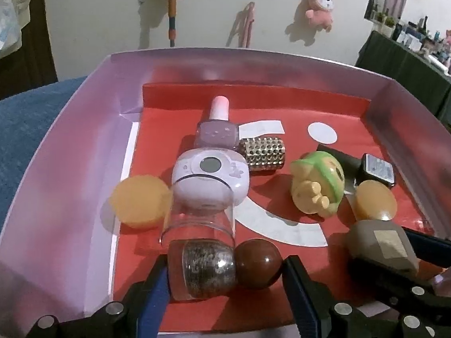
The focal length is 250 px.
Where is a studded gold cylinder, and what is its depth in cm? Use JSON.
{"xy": [263, 153], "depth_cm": 17.2}
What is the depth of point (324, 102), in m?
0.24
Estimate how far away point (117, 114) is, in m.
0.21
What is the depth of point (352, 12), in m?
0.96
